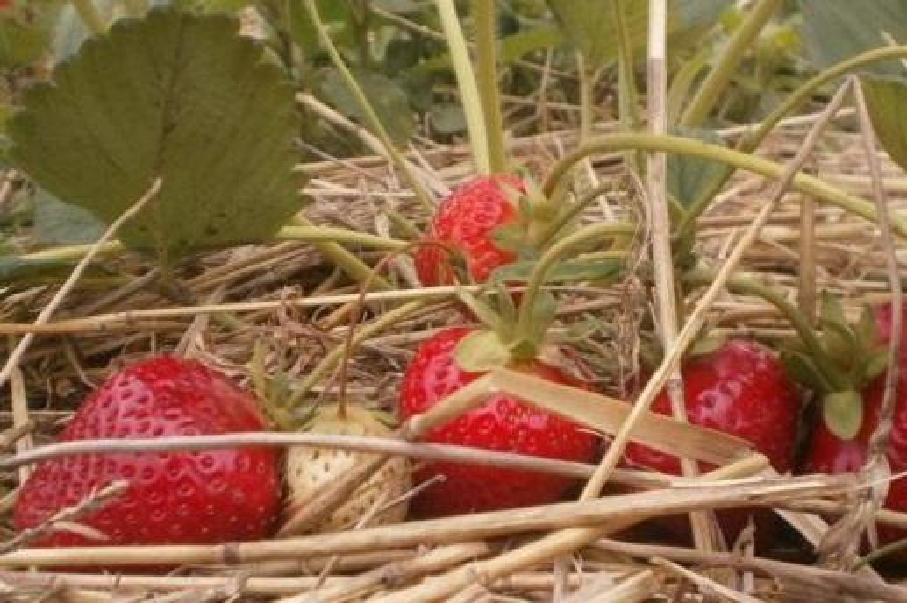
- Can u tell how long the ripe red strawberry located at (162,475) is
Answer in cm.
- 3.6 cm
- camera to the unripe white strawberry located at (339,463) distance pls
Answer in cm.
- 35.4 cm
- Hey, how wide's the green leaf located at (169,135), in cm?
- 4.2 cm
- How wide do my fingers need to spread to hold the unripe white strawberry located at (339,463), in cm?
- 1.9 cm
- How far off is the green leaf located at (169,135) from whoever took this picture, in cm?
- 37.6 cm
- How far off is the ripe red strawberry located at (162,475) from whoever took this picture, in cm?
- 34.5 cm
